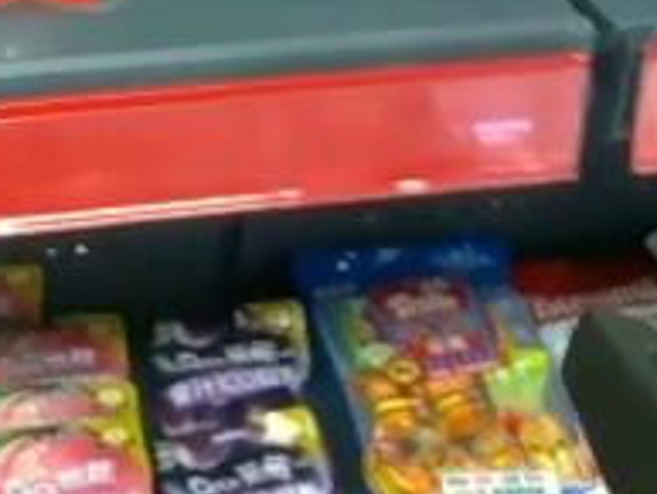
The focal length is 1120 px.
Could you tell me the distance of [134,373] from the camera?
0.76 m

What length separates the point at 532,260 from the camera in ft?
3.03

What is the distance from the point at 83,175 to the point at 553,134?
15.2 centimetres

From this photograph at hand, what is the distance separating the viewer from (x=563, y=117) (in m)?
0.39

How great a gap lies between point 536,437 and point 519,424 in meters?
0.01

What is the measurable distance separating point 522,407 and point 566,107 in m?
0.42

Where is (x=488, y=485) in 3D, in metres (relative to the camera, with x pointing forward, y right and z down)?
(0.726, 0.096, 0.151)

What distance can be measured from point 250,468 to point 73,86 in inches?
17.00

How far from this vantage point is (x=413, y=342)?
31.20 inches

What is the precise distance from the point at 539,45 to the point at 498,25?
0.046 feet

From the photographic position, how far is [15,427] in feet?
2.21

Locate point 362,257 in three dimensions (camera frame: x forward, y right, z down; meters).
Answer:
(0.839, 0.021, 0.010)

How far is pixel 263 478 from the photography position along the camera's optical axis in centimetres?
71.2

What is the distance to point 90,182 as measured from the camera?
332 millimetres

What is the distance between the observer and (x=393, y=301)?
81.6 centimetres

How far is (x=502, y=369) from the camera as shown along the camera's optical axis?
0.80 metres

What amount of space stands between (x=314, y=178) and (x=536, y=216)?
1.888 ft

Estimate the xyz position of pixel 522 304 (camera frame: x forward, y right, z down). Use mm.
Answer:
(847, 131, 45)
